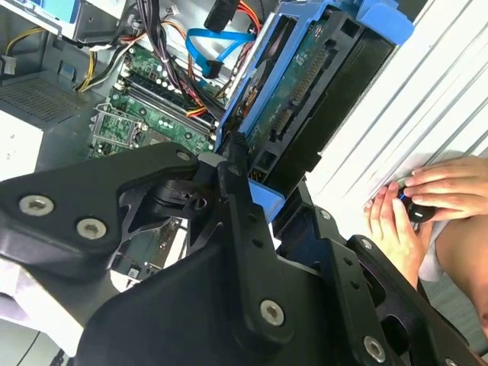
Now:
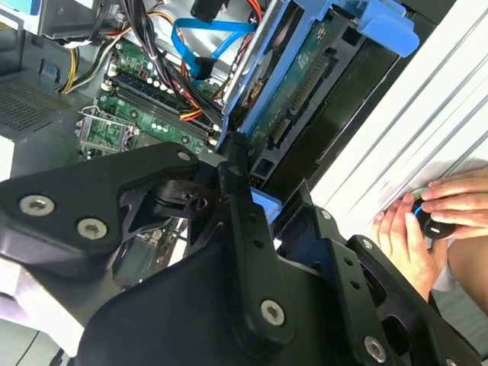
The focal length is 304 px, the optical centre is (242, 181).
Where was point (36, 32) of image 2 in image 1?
[71, 37]
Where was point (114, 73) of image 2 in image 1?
[127, 74]
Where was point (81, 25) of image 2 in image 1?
[105, 32]
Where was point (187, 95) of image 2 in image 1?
[193, 94]
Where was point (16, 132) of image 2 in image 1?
[44, 122]
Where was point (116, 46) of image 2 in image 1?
[129, 50]
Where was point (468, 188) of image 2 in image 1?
[446, 175]
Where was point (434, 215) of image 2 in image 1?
[414, 198]
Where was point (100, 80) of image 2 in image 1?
[113, 80]
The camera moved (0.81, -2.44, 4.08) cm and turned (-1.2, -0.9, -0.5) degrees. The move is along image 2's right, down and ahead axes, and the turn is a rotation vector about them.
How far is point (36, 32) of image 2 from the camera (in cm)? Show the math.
Same point in image 1: (71, 37)
Lens distortion: small
With the camera's turn undone = (71, 37) rotated by (1.2, 0.9, 0.5) degrees = (77, 29)
Shift in x = 77 - 36 = 41 px
Pixels from centre = 77 - 242 = -165 px
Depth = (focal length × move right - pixels from centre × move ahead) / shift = (304 × 0.81 - (-165) × 4.08) / 41 = (246.24 - (-673.2)) / 41 = 919.44 / 41 = 22.4 cm
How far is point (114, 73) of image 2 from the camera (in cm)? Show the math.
Same point in image 1: (127, 74)
Lens distortion: small
With the camera's turn undone = (127, 74) rotated by (1.2, 0.9, 0.5) degrees = (133, 66)
Shift in x = 133 - 114 = 19 px
Pixels from centre = 133 - 242 = -109 px
Depth = (focal length × move right - pixels from centre × move ahead) / shift = (304 × 0.81 - (-109) × 4.08) / 19 = (246.24 - (-444.72)) / 19 = 690.96 / 19 = 36.4 cm
